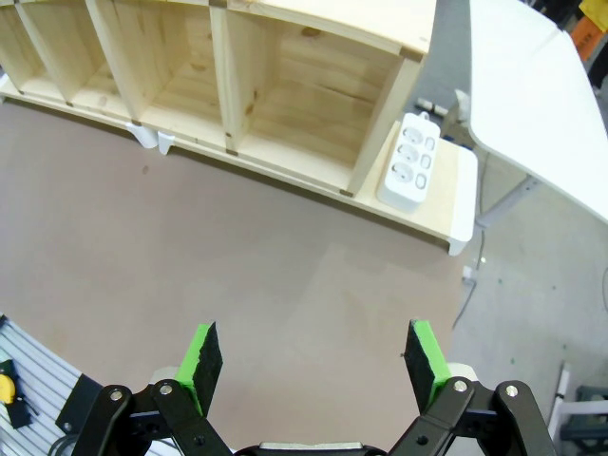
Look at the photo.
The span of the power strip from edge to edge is 6.8 centimeters.
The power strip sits 52.3 centimeters from the camera.
